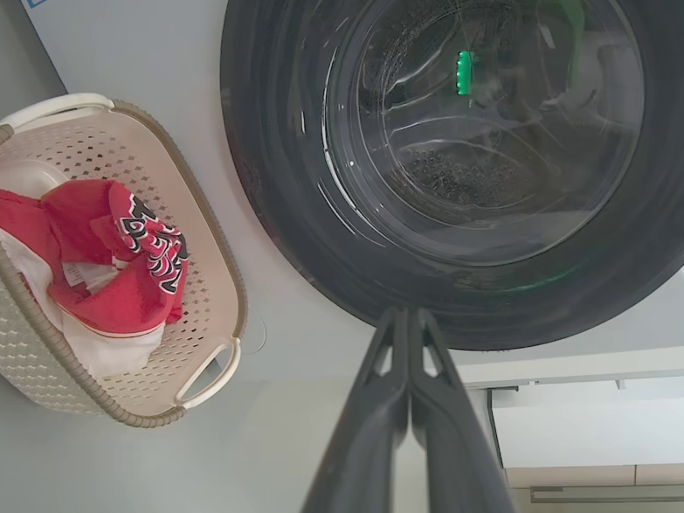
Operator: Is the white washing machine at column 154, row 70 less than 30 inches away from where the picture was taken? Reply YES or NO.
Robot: YES
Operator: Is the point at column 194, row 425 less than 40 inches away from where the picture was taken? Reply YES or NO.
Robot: YES
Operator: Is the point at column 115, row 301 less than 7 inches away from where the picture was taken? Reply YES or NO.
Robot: NO
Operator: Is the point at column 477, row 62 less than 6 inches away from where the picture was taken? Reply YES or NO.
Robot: NO
